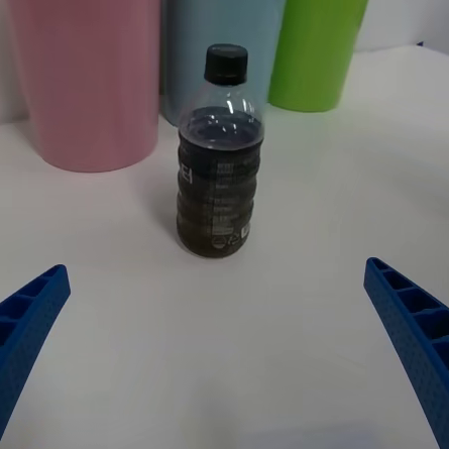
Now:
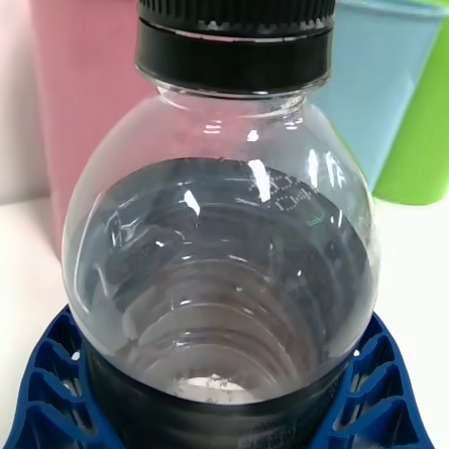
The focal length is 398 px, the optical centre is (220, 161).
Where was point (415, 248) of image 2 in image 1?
[300, 136]
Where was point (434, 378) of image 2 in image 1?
[285, 199]
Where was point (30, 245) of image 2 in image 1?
[18, 146]
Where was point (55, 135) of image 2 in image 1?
[23, 56]
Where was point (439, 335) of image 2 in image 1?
[298, 179]
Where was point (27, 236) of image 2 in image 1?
[15, 141]
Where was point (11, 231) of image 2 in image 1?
[3, 139]
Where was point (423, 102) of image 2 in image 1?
[300, 26]
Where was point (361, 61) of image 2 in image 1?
out of view
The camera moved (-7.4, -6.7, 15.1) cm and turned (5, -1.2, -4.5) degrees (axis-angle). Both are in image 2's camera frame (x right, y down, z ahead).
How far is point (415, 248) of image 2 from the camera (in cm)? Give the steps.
Same point in image 1: (300, 136)
Lens distortion: small
Corrected for the turn = (300, 136) rotated by (-5, 1.2, 4.5) degrees = (309, 177)
Shift in x = 309 - 415 = -106 px
Pixels from centre = 309 - 220 = 89 px
Depth = (focal length * move right - pixels from centre * move ahead) / shift = (398 * (-7.4) - 89 * 15.1) / (-106) = (-2945.2 - 1343.9) / (-106) = -4289.1 / (-106) = 40.5 cm
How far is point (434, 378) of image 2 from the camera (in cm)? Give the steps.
Same point in image 1: (285, 199)
Lens distortion: small
Corrected for the turn = (285, 199) rotated by (-5, 1.2, 4.5) degrees = (290, 240)
Shift in x = 290 - 434 = -144 px
Pixels from centre = 290 - 220 = 70 px
Depth = (focal length * move right - pixels from centre * move ahead) / shift = (398 * (-7.4) - 70 * 15.1) / (-144) = (-2945.2 - 1057) / (-144) = -4002.2 / (-144) = 27.8 cm
